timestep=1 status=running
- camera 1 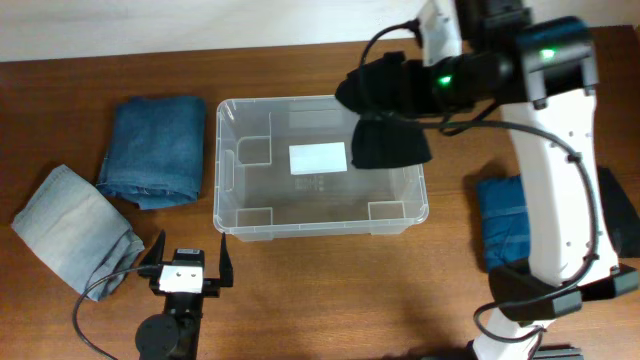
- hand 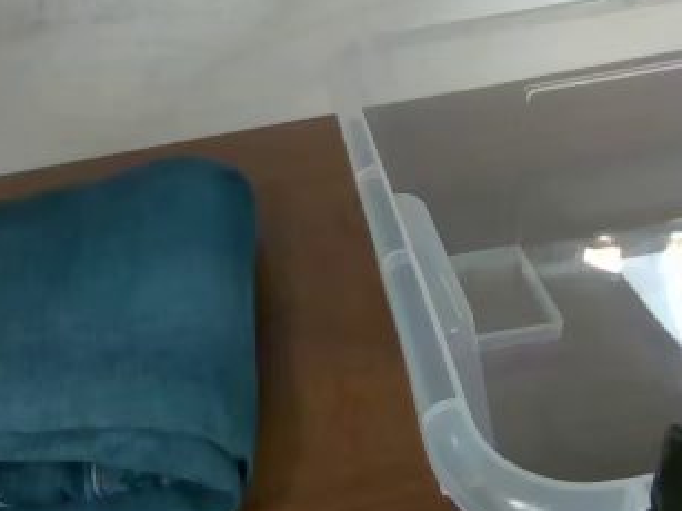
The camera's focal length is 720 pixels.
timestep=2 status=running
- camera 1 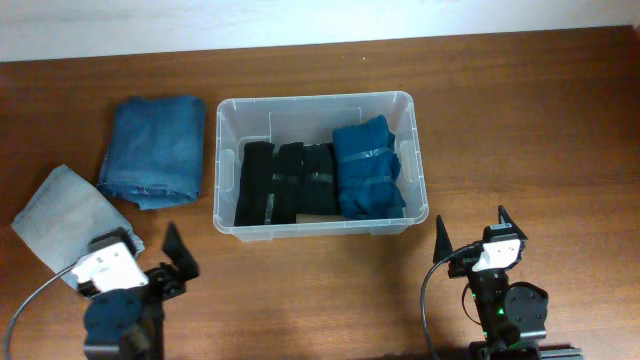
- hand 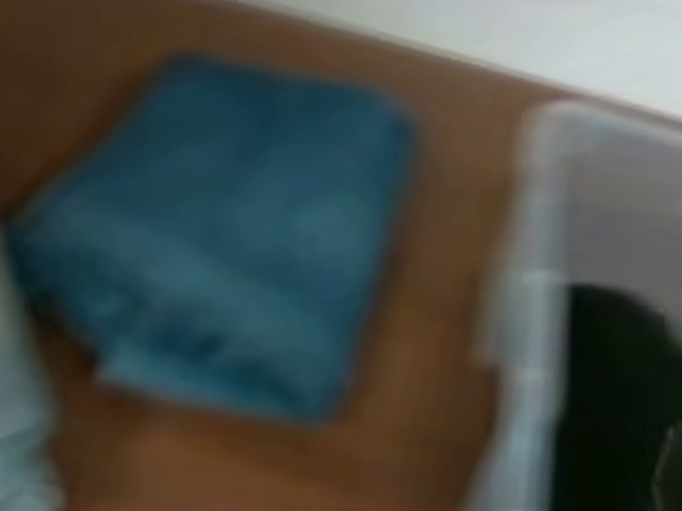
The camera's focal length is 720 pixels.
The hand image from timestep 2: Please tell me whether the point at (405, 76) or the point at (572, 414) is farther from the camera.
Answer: The point at (405, 76) is deeper.
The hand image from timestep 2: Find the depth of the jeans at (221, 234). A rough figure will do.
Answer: I'd say 402 mm.
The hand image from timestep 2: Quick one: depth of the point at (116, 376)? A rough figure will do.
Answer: Estimated at 372 mm.
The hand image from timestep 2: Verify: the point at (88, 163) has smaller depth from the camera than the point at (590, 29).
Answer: yes
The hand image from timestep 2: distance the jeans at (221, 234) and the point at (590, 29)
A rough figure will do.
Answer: Roughly 395 mm in a straight line.
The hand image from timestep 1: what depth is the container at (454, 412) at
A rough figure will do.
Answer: It's 151 mm away.
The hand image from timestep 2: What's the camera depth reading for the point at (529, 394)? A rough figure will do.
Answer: 271 mm, roughly.
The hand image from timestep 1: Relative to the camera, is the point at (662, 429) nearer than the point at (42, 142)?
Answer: yes
